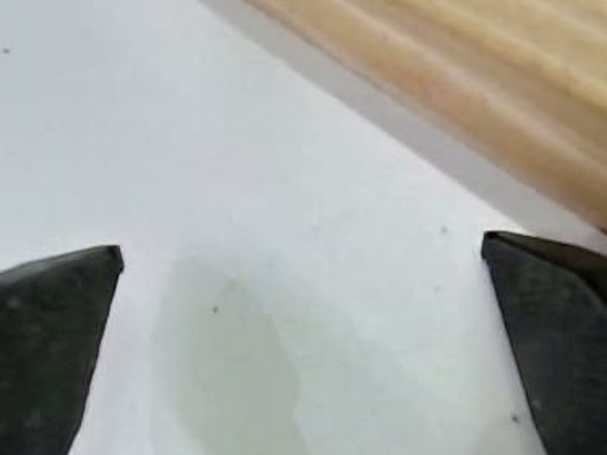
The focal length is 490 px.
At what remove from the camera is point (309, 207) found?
114 millimetres

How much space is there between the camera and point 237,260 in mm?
111

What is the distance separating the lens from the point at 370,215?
0.112 metres

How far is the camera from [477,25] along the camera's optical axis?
0.306 feet

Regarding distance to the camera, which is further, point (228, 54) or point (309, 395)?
point (228, 54)

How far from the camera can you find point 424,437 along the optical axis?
0.299ft

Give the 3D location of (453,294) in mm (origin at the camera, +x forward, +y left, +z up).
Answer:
(102, -30, -14)

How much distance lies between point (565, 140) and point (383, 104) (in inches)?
1.72

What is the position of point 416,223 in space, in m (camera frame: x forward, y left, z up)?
(0.109, -0.025, 0.001)

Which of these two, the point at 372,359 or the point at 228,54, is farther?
the point at 228,54

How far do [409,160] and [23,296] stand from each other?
8.5 cm

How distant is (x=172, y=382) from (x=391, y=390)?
0.045m

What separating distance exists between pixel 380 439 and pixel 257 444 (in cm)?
2.3

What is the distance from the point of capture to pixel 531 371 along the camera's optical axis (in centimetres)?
7.8

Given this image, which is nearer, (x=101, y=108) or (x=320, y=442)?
(x=320, y=442)

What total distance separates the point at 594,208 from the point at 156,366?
0.310ft

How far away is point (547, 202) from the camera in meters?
0.108

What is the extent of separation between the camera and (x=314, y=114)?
12.5 cm

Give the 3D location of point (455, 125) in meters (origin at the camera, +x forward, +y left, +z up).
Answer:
(0.114, -0.034, 0.023)

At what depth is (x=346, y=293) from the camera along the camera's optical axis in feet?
0.344

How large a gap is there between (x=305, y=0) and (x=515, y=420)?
104 millimetres
